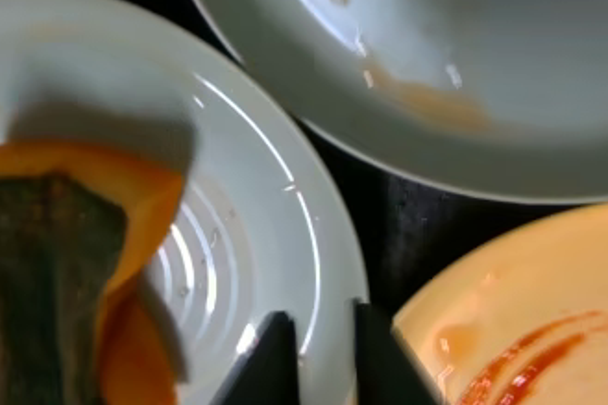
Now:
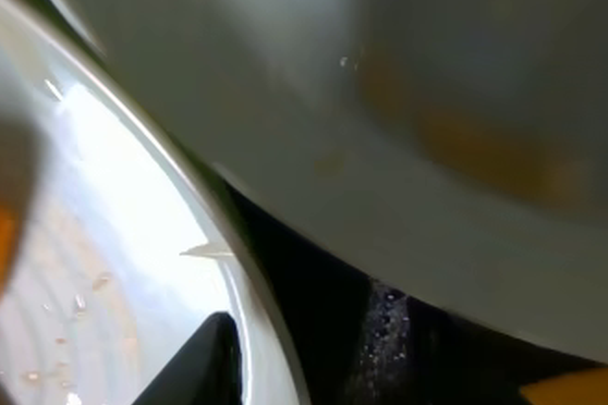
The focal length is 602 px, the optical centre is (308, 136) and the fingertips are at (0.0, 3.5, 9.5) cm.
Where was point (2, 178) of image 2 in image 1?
[175, 156]
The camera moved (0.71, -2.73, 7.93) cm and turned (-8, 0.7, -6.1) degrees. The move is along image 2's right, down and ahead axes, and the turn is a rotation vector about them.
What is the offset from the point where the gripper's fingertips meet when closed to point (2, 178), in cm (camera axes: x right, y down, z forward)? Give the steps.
Same point in image 1: (175, 156)
Lens distortion: small
With the camera's turn undone = (175, 156) rotated by (8, -0.7, 6.1) degrees = (169, 57)
Parallax in x = 169 - 2 = 167 px
Pixels from centre = 169 - 308 = -139 px
Depth = (focal length * move right - pixels from centre * move ahead) / parallax = (602 * 0.71 - (-139) * 7.93) / 167 = (427.42 - (-1102.27)) / 167 = 1529.69 / 167 = 9.2 cm
Right of the camera = (x - centre x) * depth / focal length = (2 - 308) * 9.2 / 602 = -4.7 cm
Down from the camera = (y - centre y) * depth / focal length = (178 - 136) * 9.2 / 602 = 0.6 cm
From the fingertips = (right, down, depth) - fingertips = (-4.7, 0.6, 9.2) - (0.0, 3.5, 9.5) = (-4.7, -2.9, -0.3) cm
Between the fingers? no
